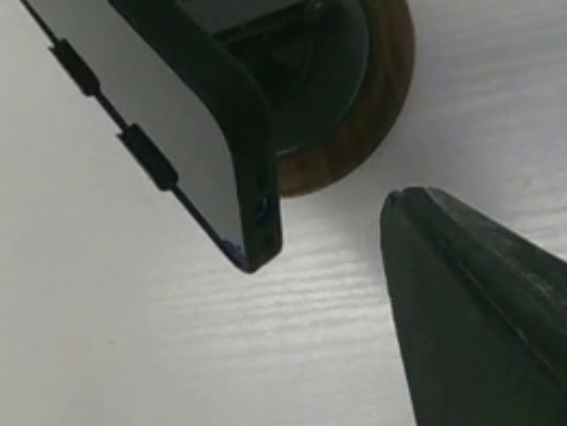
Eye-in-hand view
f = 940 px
Next, the distance between pixel (x=496, y=142) and pixel (x=142, y=133). (in centimeters) Round it. Answer in JSON.
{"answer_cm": 11}
Estimate how far pixel (x=435, y=251) lies from pixel (x=342, y=201) in the physical scene. (in centimeters) Round it. Answer in JSON.
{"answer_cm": 18}
Identify whichever of pixel (x=244, y=337) and pixel (x=435, y=251) lies farther from the camera. Answer in JSON.
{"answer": "pixel (x=244, y=337)"}
Estimate the camera's range to pixel (x=439, y=370). (in centimeters) Round it. Answer in JSON.
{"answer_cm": 13}
I'd like to know the distance between pixel (x=439, y=370) and pixel (x=259, y=51). (in centimeters) Round it. Answer in JSON.
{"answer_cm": 20}
